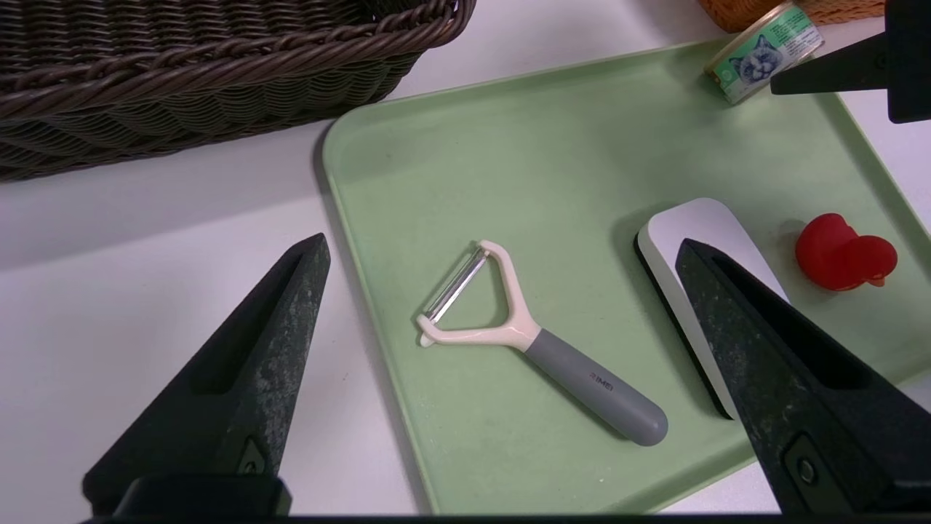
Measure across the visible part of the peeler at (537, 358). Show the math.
True span ~ 13.4 cm
Edges: (448, 285), (643, 445)
Apparent span = sqrt((643 - 448)**2 + (445 - 285)**2) = 252 px
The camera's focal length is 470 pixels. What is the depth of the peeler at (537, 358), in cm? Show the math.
Depth = focal length * true span / apparent span = 470 * 13.4 / 252 = 25.0 cm
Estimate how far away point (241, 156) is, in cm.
27.6
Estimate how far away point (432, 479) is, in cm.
23.5
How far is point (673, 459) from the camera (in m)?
0.259
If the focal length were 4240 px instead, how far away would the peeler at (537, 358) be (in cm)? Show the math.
Depth = focal length * true span / apparent span = 4240 * 13.4 / 252 = 225.5 cm
